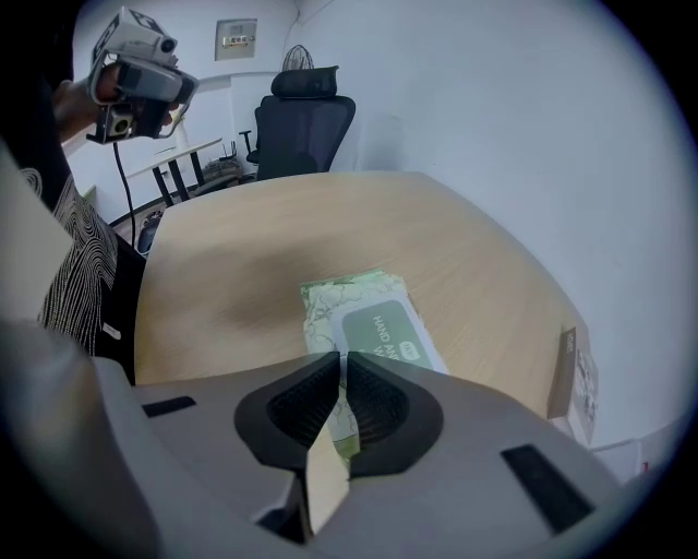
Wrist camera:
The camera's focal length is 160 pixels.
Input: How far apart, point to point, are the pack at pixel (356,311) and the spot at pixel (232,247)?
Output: 230 millimeters.
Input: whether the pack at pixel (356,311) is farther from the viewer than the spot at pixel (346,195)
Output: No.
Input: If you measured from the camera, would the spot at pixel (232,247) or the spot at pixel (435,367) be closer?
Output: The spot at pixel (435,367).
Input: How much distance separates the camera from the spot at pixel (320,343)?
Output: 116 millimeters.
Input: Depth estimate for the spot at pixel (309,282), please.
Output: 215 millimeters.
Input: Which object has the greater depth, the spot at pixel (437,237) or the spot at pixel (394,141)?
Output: The spot at pixel (394,141).
